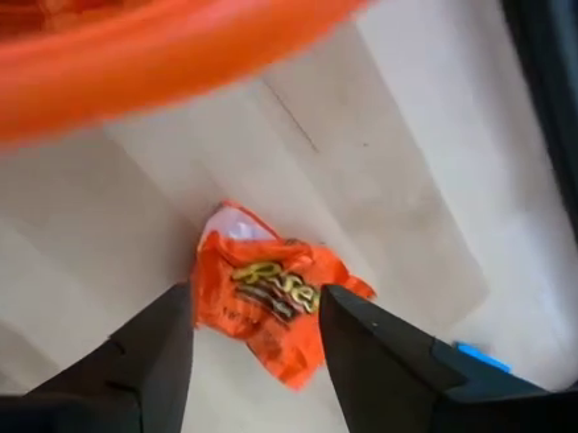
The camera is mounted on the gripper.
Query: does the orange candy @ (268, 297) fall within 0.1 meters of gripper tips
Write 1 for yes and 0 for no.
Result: 1
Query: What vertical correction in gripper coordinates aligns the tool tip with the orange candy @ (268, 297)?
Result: down: 0.022 meters
